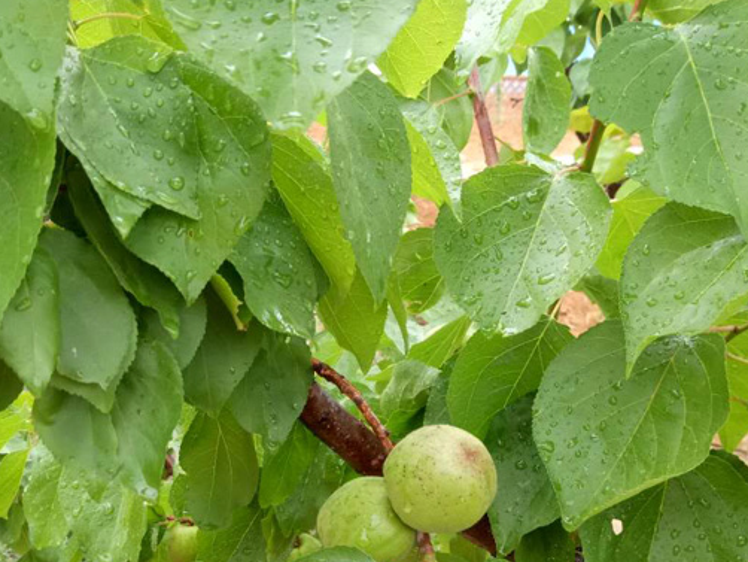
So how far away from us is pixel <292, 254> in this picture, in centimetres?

Roughly 39.7 cm

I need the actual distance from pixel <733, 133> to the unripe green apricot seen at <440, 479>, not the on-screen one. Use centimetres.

Roughly 13.3 cm

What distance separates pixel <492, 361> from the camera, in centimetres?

Roughly 48.3 cm

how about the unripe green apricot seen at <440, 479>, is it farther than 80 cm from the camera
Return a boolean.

False

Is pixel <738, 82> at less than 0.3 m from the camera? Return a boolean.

False

